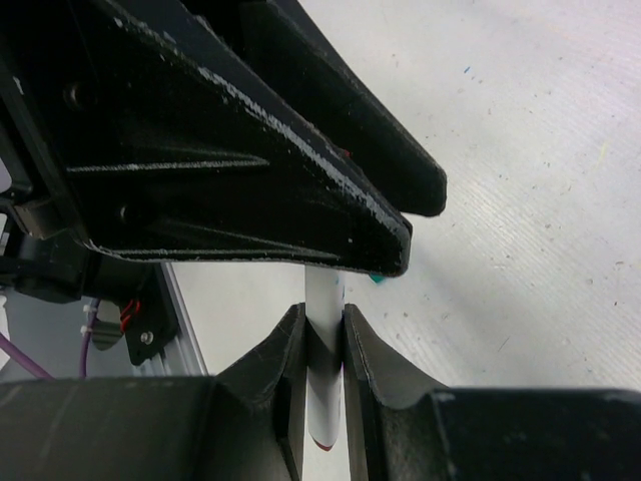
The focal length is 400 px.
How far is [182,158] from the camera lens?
0.285 ft

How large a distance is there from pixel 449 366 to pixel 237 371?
0.687 feet

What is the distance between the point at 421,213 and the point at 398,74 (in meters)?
0.29

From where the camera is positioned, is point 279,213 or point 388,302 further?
point 388,302

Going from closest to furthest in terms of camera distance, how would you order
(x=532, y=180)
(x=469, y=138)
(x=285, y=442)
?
1. (x=285, y=442)
2. (x=532, y=180)
3. (x=469, y=138)

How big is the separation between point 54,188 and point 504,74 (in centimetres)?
31.2

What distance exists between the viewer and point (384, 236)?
0.08m

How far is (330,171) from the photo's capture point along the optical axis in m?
0.08

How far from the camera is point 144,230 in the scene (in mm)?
101

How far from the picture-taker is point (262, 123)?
7.5cm

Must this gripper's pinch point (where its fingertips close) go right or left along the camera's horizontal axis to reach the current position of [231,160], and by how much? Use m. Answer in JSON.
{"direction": "left", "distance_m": 0.019}

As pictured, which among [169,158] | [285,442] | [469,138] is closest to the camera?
[285,442]

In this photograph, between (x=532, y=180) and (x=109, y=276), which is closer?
(x=532, y=180)

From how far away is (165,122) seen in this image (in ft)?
0.27

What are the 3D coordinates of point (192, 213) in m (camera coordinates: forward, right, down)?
(0.097, -0.033, -0.008)

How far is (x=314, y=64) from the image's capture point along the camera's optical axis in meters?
0.10

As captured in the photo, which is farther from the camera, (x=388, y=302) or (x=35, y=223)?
(x=388, y=302)

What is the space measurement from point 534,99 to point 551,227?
0.10 meters

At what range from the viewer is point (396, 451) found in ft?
0.16

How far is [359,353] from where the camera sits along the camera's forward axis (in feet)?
0.31

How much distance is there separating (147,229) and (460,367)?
220mm

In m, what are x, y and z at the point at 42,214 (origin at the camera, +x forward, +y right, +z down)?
(0.097, -0.071, -0.008)

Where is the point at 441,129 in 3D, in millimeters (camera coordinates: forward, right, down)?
(315, 90, -94)

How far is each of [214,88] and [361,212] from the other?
0.119ft

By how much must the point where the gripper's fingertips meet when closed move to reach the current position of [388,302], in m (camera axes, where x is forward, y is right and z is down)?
(0.147, 0.046, 0.024)

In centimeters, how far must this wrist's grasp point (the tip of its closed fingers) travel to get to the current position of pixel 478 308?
15.2

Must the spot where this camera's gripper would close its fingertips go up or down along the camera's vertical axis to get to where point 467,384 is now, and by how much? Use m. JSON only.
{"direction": "down", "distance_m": 0.070}
